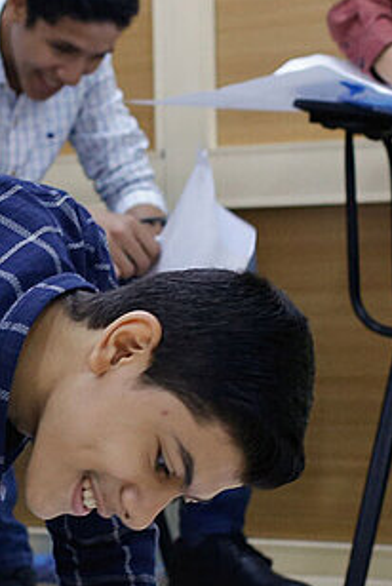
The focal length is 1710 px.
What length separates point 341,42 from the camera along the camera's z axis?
2.67m

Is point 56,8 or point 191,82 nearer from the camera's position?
point 56,8

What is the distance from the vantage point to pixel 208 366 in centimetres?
110

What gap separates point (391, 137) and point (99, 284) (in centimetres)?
115

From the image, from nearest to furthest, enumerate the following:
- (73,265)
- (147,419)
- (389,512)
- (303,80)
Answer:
(147,419) < (73,265) < (303,80) < (389,512)

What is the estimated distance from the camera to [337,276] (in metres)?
2.99

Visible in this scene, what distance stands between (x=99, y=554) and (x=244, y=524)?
1.59 m

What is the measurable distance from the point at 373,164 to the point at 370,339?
0.30 metres

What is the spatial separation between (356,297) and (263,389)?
149cm

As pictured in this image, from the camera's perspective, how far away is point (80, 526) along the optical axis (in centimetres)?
141

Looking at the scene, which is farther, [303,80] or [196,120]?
[196,120]

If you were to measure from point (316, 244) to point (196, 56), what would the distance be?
0.42 meters

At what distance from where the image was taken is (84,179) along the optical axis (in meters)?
3.15

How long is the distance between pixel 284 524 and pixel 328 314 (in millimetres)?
385

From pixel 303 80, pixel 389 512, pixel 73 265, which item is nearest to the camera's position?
pixel 73 265

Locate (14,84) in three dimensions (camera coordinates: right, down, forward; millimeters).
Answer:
(-295, -338, 2779)

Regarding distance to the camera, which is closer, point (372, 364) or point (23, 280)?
point (23, 280)

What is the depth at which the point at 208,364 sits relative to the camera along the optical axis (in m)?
1.10

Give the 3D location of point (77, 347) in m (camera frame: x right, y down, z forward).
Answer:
(-0.08, 0.04, 1.16)

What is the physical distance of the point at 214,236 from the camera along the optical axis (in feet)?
8.24

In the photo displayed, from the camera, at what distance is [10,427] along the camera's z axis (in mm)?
1197

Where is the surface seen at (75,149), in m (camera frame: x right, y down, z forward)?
(-0.21, -0.25, 2.95)

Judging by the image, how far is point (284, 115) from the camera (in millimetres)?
3046
